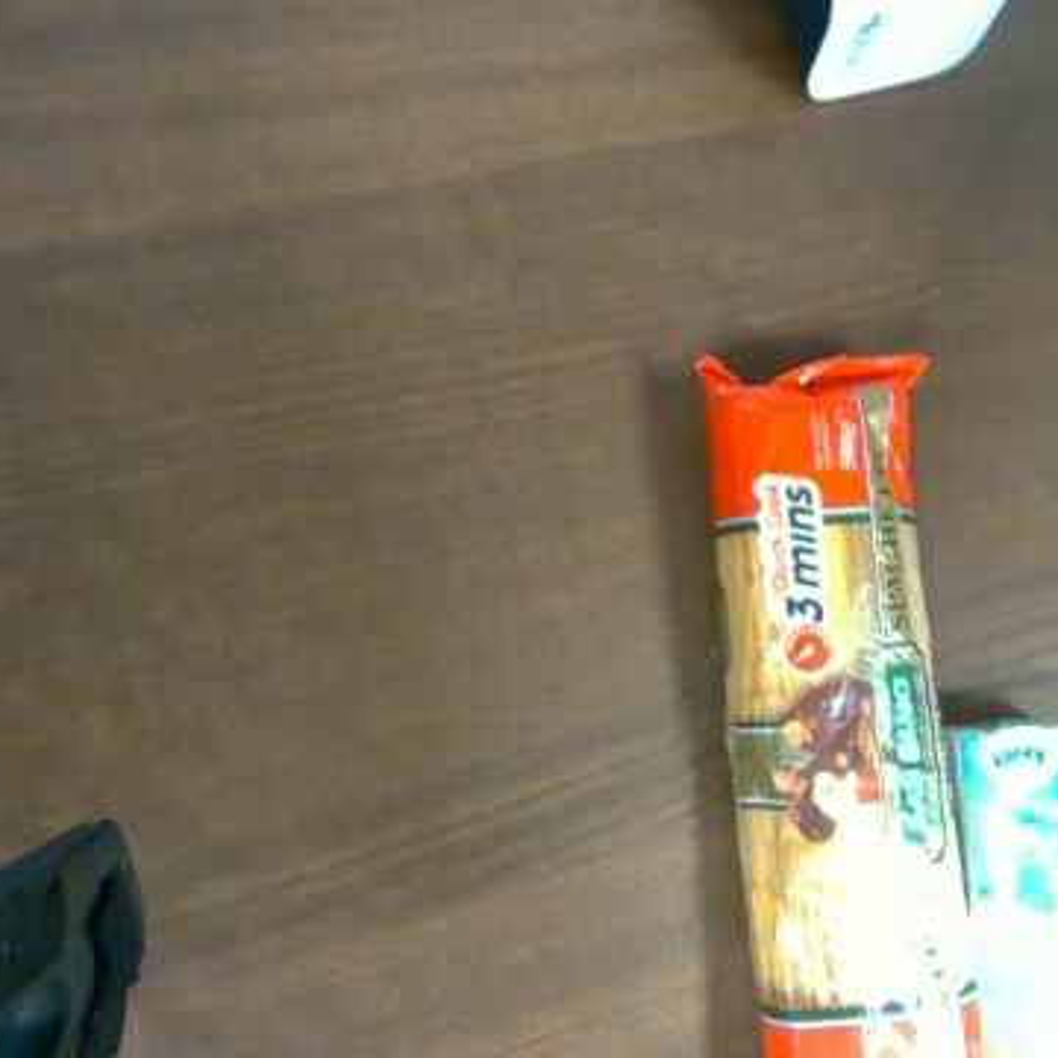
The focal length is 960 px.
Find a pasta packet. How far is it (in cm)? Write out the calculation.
Position in the image: (836, 733)
Endpoints: (729, 717), (934, 699)
Span in pixels = √((934 - 729)² + (717 - 699)²) = 206 px
Real span ≈ 7.8 cm
Distance = focal length · real span / span in pixels = 960 · 7.8 / 206 = 36.3 cm
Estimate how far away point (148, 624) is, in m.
0.348
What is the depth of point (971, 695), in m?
0.405
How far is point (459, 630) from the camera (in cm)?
36.9
